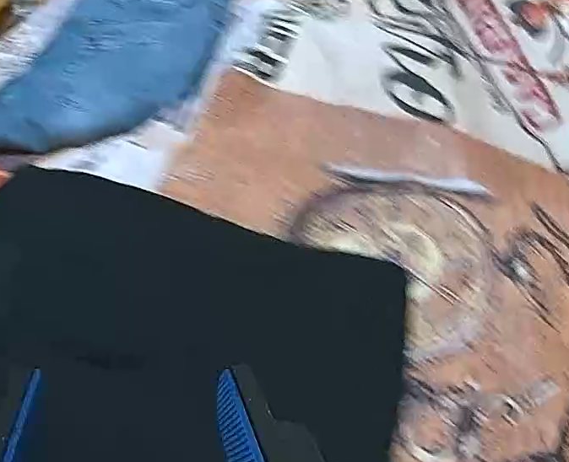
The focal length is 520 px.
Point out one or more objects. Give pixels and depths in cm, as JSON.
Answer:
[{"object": "bed", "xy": [110, 59], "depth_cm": 48.8}]

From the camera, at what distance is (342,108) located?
394 millimetres

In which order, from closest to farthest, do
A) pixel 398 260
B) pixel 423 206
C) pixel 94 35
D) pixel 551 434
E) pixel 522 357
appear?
1. pixel 551 434
2. pixel 522 357
3. pixel 398 260
4. pixel 423 206
5. pixel 94 35

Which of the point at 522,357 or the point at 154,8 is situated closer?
the point at 522,357

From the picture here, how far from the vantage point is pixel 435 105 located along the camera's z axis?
1.264ft

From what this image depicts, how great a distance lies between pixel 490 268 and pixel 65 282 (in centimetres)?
23.7

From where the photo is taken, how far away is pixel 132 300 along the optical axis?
23.9cm

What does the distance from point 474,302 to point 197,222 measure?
0.158 meters

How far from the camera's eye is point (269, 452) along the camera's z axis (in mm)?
85

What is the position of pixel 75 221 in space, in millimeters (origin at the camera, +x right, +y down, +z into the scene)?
(-116, -6, 274)

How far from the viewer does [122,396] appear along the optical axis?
0.206m

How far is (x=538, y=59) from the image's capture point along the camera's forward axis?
0.442 m

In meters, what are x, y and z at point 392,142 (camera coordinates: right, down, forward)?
(0.082, -0.063, 0.376)

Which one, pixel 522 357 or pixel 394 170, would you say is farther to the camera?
pixel 394 170

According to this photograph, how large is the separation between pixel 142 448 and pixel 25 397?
113 mm

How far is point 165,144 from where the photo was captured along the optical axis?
350 millimetres

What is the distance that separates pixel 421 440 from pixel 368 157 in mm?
212

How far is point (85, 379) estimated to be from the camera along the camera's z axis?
0.209 meters
